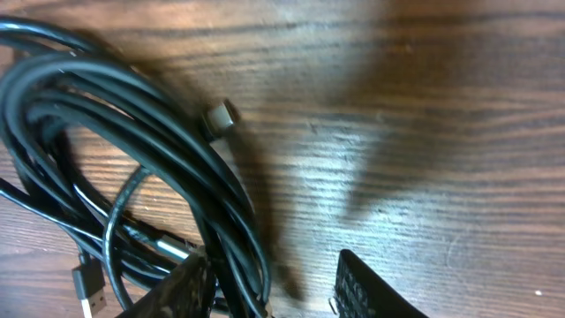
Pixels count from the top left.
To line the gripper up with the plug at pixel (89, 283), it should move 11.9 cm left and 7.3 cm down.
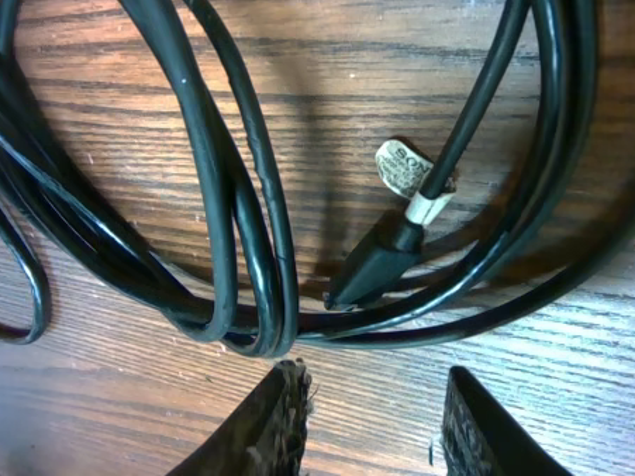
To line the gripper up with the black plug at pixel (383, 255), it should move 0.1 cm right and 2.5 cm up.
